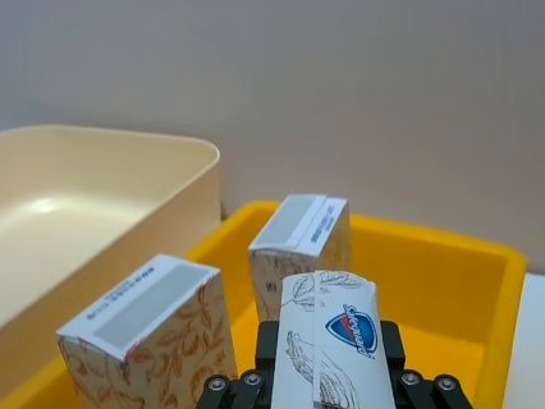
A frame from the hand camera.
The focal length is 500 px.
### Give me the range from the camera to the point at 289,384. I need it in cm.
~13.8 cm

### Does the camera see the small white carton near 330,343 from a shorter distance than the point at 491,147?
Yes

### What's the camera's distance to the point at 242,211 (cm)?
~33.8 cm

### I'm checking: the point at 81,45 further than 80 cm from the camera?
No

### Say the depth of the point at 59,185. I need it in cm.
~51.9 cm

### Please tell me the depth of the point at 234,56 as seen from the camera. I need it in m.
~0.411 m

